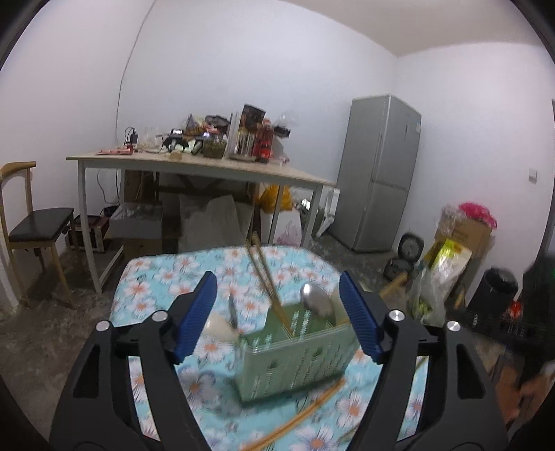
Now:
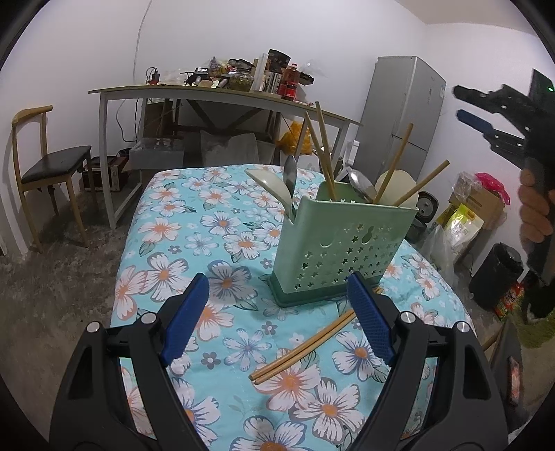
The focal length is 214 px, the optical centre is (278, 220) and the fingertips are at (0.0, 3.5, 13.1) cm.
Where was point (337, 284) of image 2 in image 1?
[294, 388]
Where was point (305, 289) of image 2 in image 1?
[262, 397]
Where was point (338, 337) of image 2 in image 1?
[296, 431]
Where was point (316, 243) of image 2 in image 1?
[260, 370]
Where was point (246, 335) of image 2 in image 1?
[212, 431]
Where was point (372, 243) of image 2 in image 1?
[325, 355]
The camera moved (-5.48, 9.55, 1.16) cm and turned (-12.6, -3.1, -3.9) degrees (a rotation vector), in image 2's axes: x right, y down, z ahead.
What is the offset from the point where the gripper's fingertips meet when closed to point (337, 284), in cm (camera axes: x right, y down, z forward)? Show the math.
Same point in image 1: (294, 388)
Lens distortion: significant, but it mostly cancels in the depth
With the camera's turn undone = (294, 388) rotated by (12.6, 3.1, 3.9) degrees = (294, 324)
Disparity in x = 294 − 337 = -43 px
Pixels from centre = 294 − 278 = 16 px
Depth = (focal length × move right − pixels from centre × move ahead) ÷ disparity = (214 × (-5.48) − 16 × 1.16) ÷ (-43) = (-1172.72 − 18.56) ÷ (-43) = -1191.28 ÷ (-43) = 27.7 cm
Right of the camera ≈ 8.1 cm
Down from the camera ≈ 8.8 cm
Offset = (right, down, depth) − fingertips = (8.1, 8.8, 27.7) − (0.0, 3.5, 13.1) = (8.1, 5.3, 14.6) cm
Between the fingers? no
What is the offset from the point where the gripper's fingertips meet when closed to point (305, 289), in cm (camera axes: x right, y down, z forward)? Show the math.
Same point in image 1: (262, 397)
Lens distortion: too large to triangulate
Estimated depth ≈ 24.9 cm
Right of the camera ≈ 3.2 cm
Down from the camera ≈ 8.4 cm
Offset = (right, down, depth) − fingertips = (3.2, 8.4, 24.9) − (0.0, 3.5, 13.1) = (3.2, 4.9, 11.8) cm
Between the fingers? no
